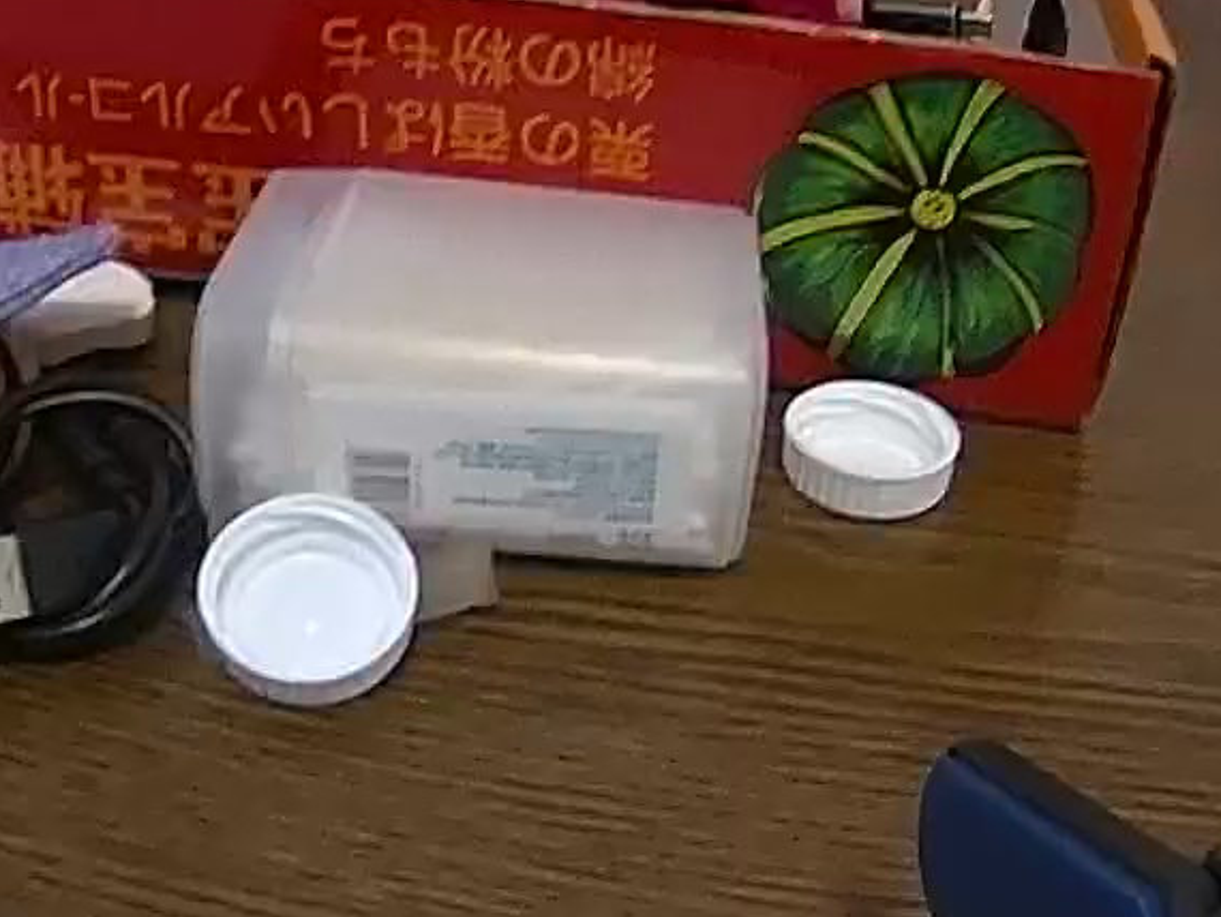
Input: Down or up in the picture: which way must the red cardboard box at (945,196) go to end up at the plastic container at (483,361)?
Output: Down.
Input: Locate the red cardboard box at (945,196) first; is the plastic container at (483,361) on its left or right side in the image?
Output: Left.
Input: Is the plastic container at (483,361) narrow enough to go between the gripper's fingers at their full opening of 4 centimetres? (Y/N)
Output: N.
